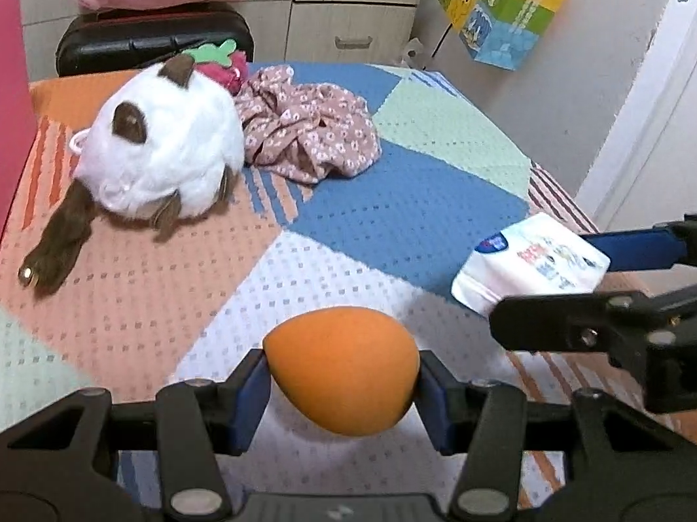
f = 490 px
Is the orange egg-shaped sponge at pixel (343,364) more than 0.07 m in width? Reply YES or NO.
NO
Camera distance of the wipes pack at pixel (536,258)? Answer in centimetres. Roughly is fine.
17 cm
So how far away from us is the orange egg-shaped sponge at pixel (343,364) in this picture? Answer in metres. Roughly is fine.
0.13 m
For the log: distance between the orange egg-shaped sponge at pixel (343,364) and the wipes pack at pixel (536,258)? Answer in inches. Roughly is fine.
4 in
